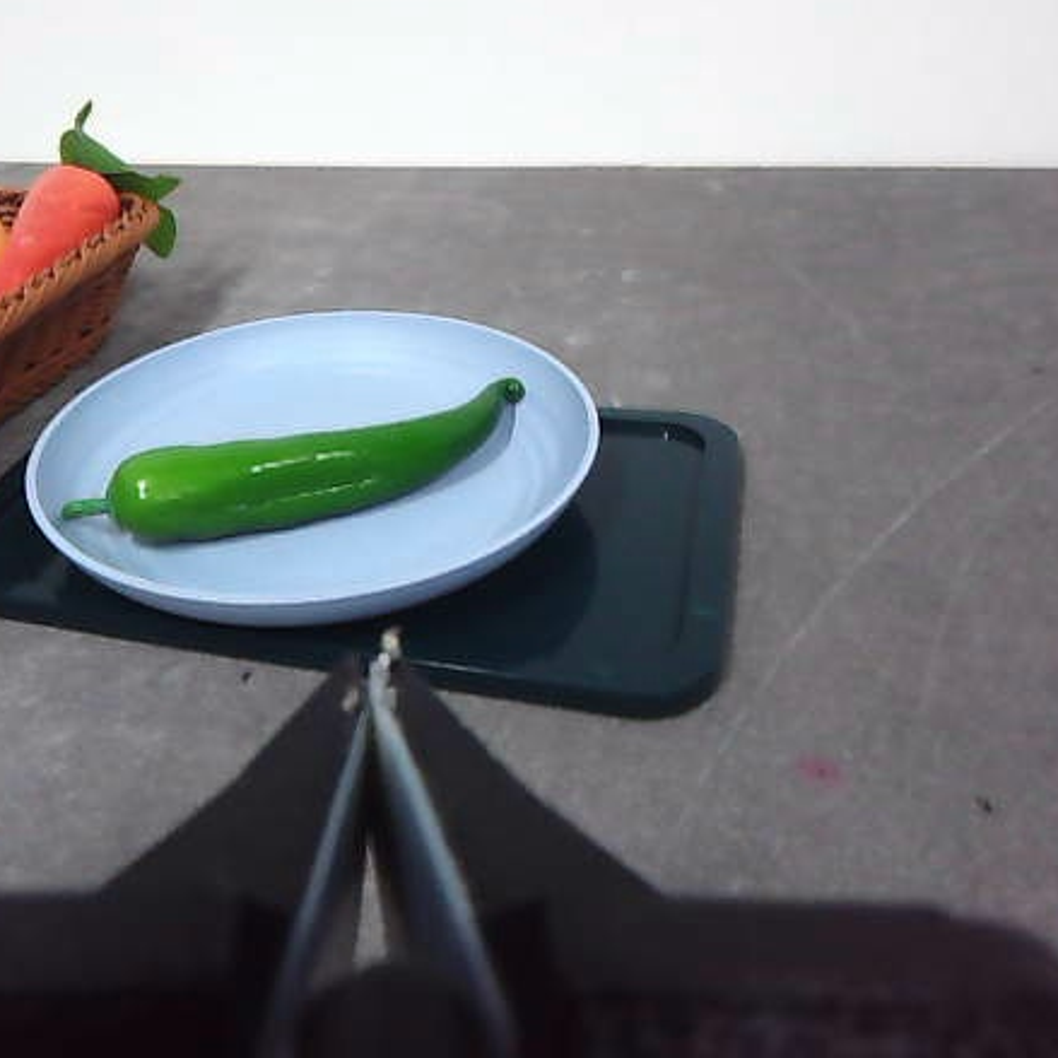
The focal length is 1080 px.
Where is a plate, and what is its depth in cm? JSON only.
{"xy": [328, 369], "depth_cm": 46.3}
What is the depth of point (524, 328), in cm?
51.2
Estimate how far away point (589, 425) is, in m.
0.369
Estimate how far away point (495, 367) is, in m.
0.432
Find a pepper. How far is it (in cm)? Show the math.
Location: (242, 485)
Edge pixels: (290, 438), (307, 521)
Size in the image = sqrt((307 - 290)**2 + (521 - 438)**2) = 85 px
Physical size ~ 2.8 cm
Distance from the camera = focal length * physical size / size in the image = 1080 * 2.8 / 85 = 35.6 cm
